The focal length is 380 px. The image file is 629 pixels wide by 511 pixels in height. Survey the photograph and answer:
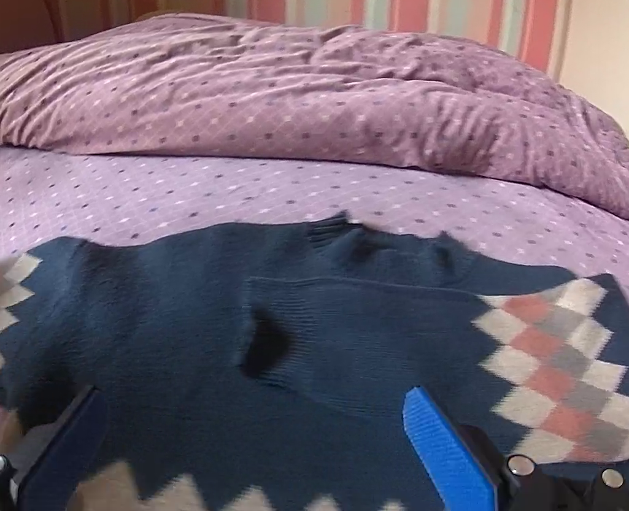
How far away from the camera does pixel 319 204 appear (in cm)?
44.9

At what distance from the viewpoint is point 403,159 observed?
21.60 inches

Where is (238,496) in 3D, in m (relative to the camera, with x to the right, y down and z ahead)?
(-0.040, 0.142, 0.187)

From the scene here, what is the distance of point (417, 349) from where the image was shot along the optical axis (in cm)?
28.6

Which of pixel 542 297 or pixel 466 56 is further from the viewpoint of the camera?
pixel 466 56

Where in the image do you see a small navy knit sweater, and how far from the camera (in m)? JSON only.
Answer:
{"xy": [192, 329], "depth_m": 0.279}

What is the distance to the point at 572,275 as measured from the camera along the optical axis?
1.056ft

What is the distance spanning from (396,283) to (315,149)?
269 millimetres

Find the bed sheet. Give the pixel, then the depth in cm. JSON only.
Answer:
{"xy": [143, 194], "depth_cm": 45.0}

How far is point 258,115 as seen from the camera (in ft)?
1.66

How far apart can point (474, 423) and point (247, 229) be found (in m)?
0.27

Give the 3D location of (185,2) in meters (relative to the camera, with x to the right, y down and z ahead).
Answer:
(-0.460, -1.017, 1.189)

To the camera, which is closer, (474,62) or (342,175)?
(342,175)

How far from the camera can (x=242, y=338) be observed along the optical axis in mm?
278

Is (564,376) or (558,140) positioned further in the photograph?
(558,140)

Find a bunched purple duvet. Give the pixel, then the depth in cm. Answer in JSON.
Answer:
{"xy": [285, 102], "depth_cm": 51.3}

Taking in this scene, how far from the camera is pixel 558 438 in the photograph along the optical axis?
0.21 metres

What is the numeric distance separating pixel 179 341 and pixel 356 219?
24.5 cm

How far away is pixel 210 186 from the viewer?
0.47m

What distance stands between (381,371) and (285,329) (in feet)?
0.26
